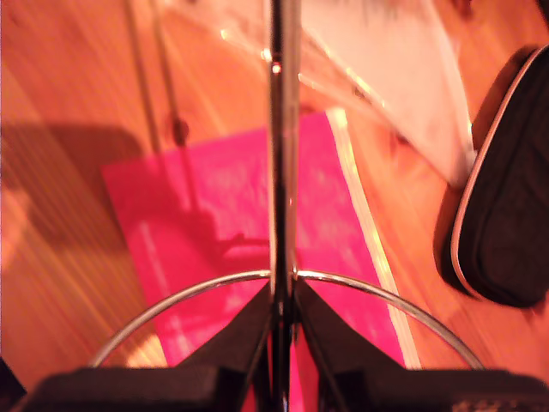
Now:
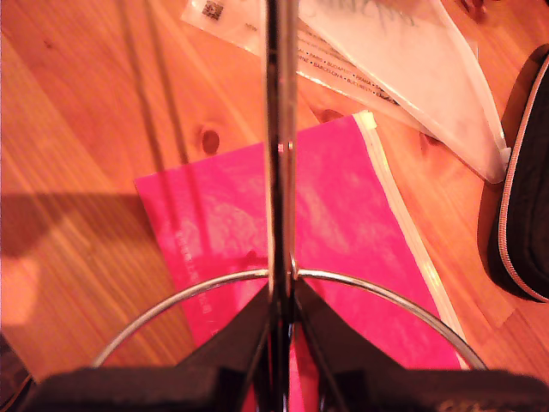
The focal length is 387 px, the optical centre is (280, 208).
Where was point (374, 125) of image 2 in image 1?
[345, 123]
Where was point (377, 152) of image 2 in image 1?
[346, 150]
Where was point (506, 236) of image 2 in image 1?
[459, 240]
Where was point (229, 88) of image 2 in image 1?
[202, 77]
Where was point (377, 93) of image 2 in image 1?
[351, 90]
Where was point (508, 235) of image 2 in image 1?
[461, 239]
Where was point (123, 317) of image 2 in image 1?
[87, 301]
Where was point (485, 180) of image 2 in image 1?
[448, 183]
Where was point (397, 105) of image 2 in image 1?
[371, 103]
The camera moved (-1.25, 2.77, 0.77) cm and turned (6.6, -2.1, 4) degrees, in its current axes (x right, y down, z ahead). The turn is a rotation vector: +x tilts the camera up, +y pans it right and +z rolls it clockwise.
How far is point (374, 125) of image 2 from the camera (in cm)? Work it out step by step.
Match in image 1: (345, 123)
Lens distortion: small
With the camera's turn undone = (345, 123) rotated by (-6.6, 2.1, -4) degrees = (354, 164)
Shift in y = 164 - 125 = 39 px
Pixels from centre = 164 - 208 = -44 px
Depth = (focal length * move down - pixels from centre * move ahead) / shift = (387 * 2.77 - (-44) * 0.77) / 39 = (1071.99 - (-33.88)) / 39 = 1105.87 / 39 = 28.4 cm
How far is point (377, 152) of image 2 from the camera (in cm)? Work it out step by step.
Match in image 1: (346, 150)
Lens distortion: small
With the camera's turn undone = (346, 150) rotated by (-6.6, 2.1, -4) degrees = (357, 190)
Shift in y = 190 - 152 = 38 px
Pixels from centre = 190 - 208 = -18 px
Depth = (focal length * move down - pixels from centre * move ahead) / shift = (387 * 2.77 - (-18) * 0.77) / 38 = (1071.99 - (-13.86)) / 38 = 1085.85 / 38 = 28.6 cm
